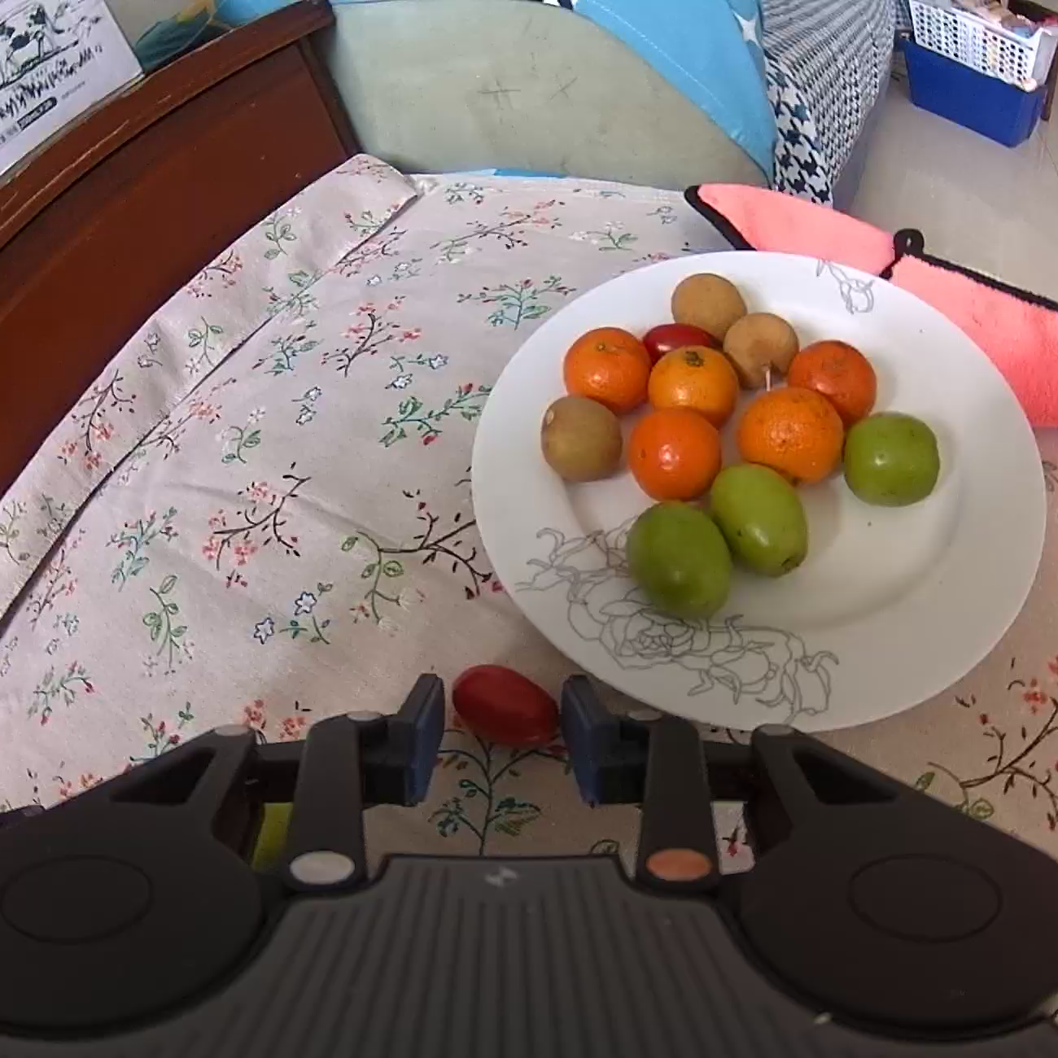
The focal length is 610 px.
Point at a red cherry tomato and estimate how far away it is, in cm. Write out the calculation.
Pixel: (508, 715)
Opposite edges: (488, 741), (523, 675)
Size in the image = sqrt((523 - 488)^2 + (741 - 675)^2) = 75 px
Real size ≈ 2.0 cm
Distance from the camera = focal length * real size / size in the image = 610 * 2.0 / 75 = 16.3 cm
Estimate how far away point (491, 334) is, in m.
0.271
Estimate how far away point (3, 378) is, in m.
0.252
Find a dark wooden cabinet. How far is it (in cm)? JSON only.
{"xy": [60, 268], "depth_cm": 25.7}
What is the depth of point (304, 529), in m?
0.229
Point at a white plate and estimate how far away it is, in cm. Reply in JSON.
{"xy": [915, 651], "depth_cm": 13.4}
